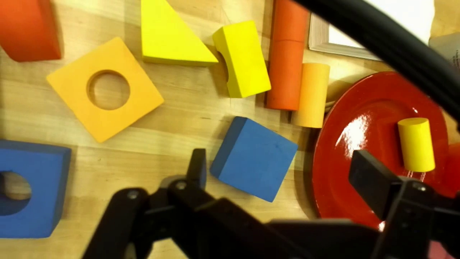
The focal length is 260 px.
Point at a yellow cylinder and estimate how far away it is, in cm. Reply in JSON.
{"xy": [417, 145], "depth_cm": 40.2}
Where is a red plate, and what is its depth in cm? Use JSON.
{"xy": [334, 172], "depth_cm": 38.6}
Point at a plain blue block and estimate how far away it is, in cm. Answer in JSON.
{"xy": [257, 160], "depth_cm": 29.8}
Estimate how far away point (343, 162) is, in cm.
39.1
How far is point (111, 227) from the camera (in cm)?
8.8
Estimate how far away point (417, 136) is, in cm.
39.9
